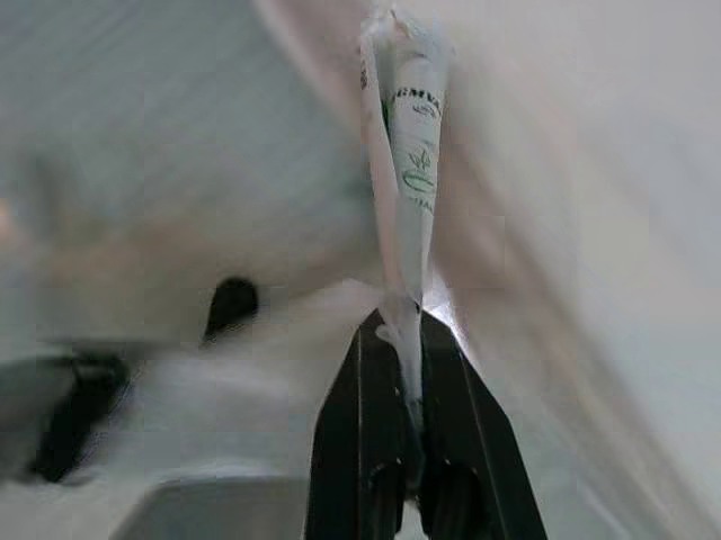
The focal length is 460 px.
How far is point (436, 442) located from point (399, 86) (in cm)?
9.1

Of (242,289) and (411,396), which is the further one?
(242,289)

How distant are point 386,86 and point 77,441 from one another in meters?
0.278

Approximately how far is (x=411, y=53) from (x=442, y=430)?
3.98 inches

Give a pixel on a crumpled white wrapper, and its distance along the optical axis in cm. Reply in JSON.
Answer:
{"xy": [406, 145], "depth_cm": 11.4}

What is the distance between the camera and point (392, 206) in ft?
0.349

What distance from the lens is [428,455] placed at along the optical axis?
0.069m

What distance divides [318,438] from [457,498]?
22 mm

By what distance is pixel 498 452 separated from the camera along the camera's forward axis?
6.8 centimetres

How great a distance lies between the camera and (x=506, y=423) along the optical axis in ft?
0.237

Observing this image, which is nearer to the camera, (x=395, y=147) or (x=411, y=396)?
(x=411, y=396)

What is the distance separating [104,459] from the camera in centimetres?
27.5

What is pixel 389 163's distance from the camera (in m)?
0.111

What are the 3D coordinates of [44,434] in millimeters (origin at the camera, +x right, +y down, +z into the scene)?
(-181, 102, 256)

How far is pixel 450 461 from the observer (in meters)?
0.067

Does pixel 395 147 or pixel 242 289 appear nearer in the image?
pixel 395 147

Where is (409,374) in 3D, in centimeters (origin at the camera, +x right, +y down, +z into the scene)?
(0.8, 2.0, 7.8)

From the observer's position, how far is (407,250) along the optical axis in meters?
0.095
